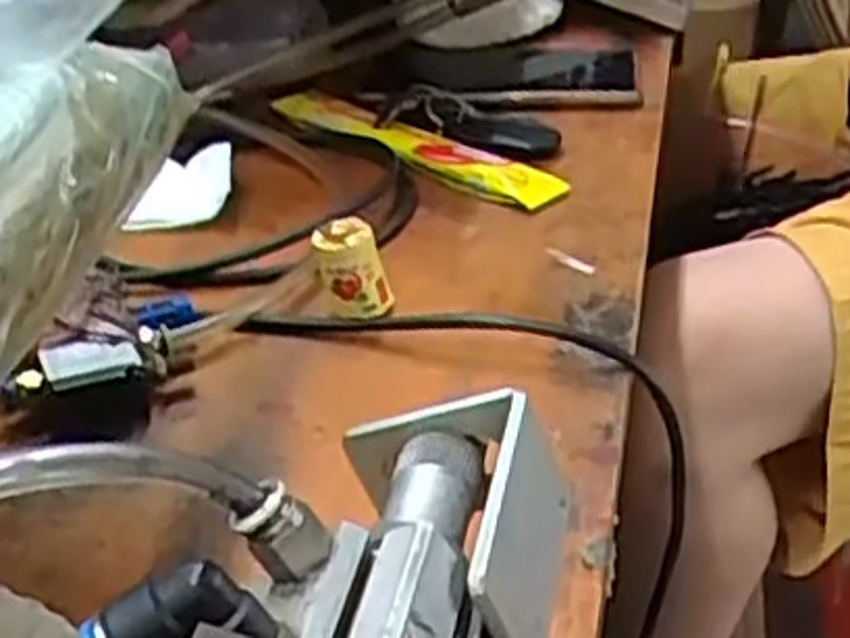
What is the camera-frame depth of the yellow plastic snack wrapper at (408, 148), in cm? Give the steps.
Edges: (277, 101), (557, 199)
Actual size across the view: about 16.4 cm
Apparent size = sqrt((557 - 277)^2 + (199 - 101)^2) = 297 px
Focal length: about 1260 px
Depth = focal length * actual size / apparent size = 1260 * 16.4 / 297 = 69.6 cm
